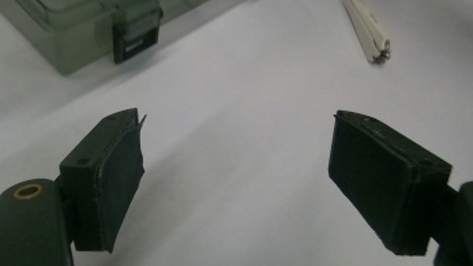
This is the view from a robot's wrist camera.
In this image, is the black latch at x=138, y=15 narrower than 5 centimeters? Return a boolean.

true

